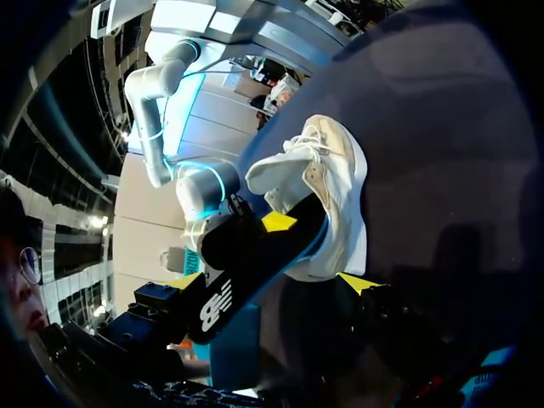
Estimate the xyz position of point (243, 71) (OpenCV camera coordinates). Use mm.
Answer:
(-438, -2211, 2272)

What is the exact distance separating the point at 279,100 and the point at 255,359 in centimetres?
256.7

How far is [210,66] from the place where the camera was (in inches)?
22.48

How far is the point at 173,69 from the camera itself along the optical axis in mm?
369

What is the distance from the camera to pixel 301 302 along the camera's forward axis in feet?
1.018

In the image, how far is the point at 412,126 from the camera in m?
0.174

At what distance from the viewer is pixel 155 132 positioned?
1.533 feet

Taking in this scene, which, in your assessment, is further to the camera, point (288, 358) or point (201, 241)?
point (288, 358)

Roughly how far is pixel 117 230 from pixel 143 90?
2.120 meters

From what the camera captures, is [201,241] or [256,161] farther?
[256,161]

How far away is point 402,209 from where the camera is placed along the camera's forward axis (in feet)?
0.604

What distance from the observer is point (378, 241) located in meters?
0.208

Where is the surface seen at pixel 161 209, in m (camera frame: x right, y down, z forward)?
(-1.359, 0.014, 1.960)

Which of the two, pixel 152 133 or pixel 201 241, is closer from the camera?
pixel 201 241

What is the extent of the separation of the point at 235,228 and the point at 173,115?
1.983m

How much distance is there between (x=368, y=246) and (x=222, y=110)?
2.868 meters

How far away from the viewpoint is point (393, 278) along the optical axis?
174 millimetres

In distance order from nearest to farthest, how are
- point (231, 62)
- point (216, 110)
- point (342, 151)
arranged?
point (342, 151), point (231, 62), point (216, 110)

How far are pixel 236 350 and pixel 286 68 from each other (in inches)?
114.21

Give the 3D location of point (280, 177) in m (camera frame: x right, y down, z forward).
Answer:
(0.013, -0.040, 0.227)

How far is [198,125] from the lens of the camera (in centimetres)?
225.5

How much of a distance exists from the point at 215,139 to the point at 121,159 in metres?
5.411

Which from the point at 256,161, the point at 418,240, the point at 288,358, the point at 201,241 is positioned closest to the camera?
the point at 418,240
